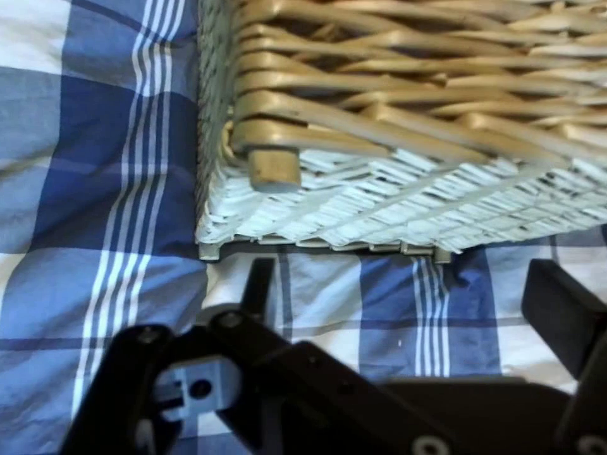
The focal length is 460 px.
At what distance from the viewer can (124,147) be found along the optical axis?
0.407m

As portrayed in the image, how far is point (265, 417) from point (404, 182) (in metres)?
0.149

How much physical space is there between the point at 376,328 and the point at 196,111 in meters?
0.268

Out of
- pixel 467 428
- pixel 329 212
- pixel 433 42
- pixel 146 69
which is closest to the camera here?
pixel 467 428

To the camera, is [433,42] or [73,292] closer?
[433,42]

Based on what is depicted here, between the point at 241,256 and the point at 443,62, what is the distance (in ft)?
0.958

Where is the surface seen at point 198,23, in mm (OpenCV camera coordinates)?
(-105, -204, 466)

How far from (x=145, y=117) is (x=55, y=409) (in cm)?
24.8

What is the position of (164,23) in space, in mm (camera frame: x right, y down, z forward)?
(-133, -197, 449)

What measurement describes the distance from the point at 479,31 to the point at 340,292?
0.964ft

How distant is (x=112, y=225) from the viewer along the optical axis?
1.247 ft

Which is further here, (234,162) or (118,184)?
(118,184)

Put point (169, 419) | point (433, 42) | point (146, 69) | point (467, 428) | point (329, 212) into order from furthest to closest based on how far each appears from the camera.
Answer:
1. point (146, 69)
2. point (329, 212)
3. point (433, 42)
4. point (169, 419)
5. point (467, 428)

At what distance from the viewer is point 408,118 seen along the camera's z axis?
0.543ft

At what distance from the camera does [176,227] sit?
0.402 m

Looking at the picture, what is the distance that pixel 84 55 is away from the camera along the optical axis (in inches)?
15.78

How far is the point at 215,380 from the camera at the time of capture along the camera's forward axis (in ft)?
0.375

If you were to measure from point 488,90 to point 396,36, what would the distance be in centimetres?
4.1

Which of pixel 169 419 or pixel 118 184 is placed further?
pixel 118 184

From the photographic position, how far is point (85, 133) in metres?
0.395

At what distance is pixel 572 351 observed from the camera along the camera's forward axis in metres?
0.130

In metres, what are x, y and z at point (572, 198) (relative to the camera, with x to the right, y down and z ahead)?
(0.144, -0.015, 0.246)

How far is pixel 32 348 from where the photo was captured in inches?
13.69
